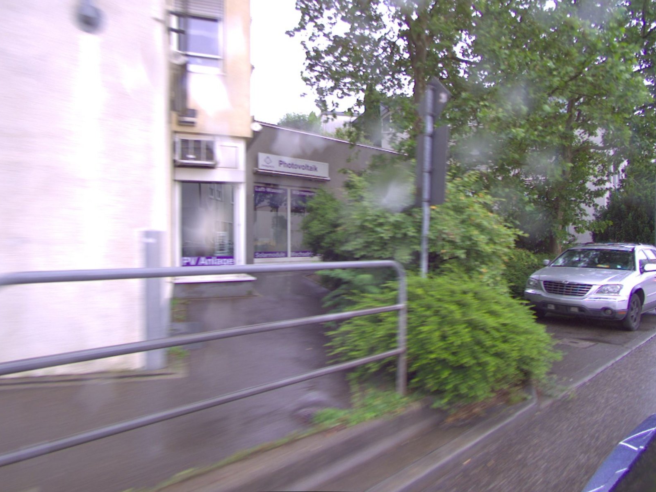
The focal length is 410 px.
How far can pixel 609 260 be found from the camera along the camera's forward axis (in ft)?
35.0

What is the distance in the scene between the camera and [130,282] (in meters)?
3.66

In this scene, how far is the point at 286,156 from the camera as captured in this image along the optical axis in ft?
45.0

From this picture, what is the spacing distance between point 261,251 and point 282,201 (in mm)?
1913

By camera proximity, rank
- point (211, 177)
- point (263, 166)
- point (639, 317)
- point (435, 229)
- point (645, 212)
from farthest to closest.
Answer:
point (645, 212) > point (263, 166) > point (639, 317) > point (211, 177) > point (435, 229)

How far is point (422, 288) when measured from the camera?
4151mm

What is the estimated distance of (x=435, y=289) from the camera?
4.16 meters

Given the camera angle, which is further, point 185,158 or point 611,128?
point 611,128

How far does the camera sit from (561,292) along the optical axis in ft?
27.8

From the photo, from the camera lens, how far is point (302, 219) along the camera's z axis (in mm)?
8041

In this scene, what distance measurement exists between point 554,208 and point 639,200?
7.92 meters

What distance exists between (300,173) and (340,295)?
939 centimetres

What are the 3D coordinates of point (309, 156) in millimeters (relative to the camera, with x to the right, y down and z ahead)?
(-689, -3117, 14625)

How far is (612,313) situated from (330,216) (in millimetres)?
5636

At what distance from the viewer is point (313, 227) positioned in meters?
7.14

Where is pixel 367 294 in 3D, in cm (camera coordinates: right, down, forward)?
(48, 58, 507)

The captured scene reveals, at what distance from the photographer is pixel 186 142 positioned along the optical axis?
23.3 ft

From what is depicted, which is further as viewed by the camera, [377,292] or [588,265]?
[588,265]

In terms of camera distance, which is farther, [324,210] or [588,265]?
[588,265]

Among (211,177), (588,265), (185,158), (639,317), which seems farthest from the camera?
(588,265)

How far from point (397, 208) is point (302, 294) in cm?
339

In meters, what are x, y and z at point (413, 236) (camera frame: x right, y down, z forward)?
(1.00, -0.11, 4.89)

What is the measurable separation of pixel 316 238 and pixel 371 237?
106 inches
